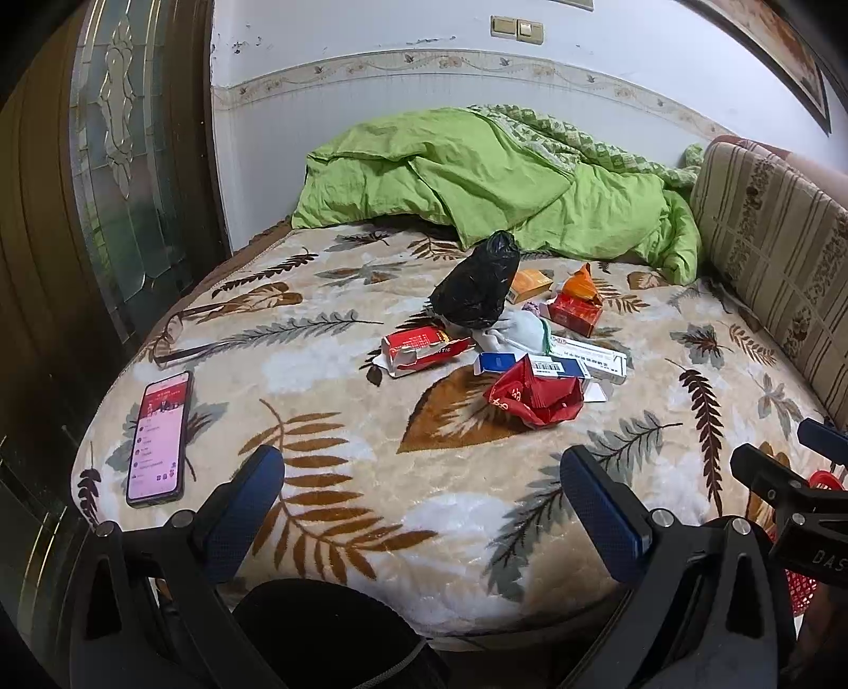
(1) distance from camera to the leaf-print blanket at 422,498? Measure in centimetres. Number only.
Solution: 22.5
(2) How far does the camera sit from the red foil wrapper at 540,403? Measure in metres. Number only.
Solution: 0.267
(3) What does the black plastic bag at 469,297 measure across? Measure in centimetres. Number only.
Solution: 6.4
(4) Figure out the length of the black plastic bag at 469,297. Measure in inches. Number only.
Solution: 4.3
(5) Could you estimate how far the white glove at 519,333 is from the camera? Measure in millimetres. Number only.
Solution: 353
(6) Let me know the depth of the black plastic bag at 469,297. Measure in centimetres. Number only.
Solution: 34.0
